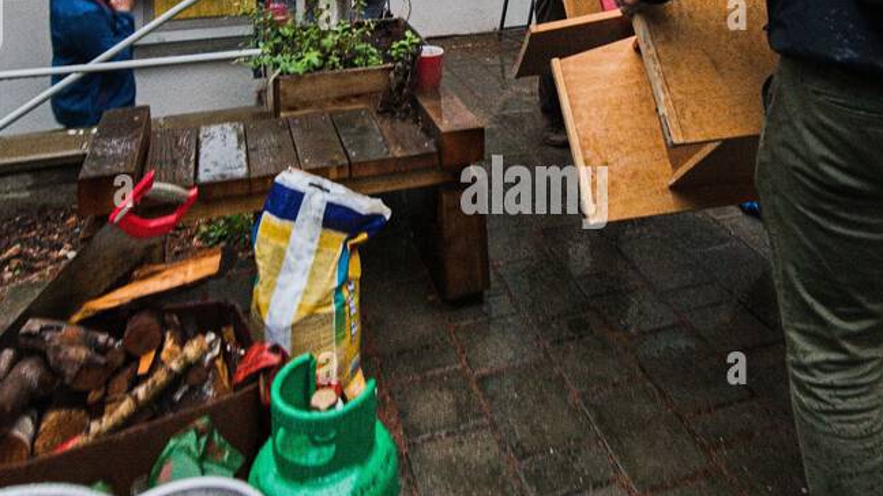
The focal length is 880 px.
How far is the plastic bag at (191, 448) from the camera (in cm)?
205.3
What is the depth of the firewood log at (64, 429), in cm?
218.6
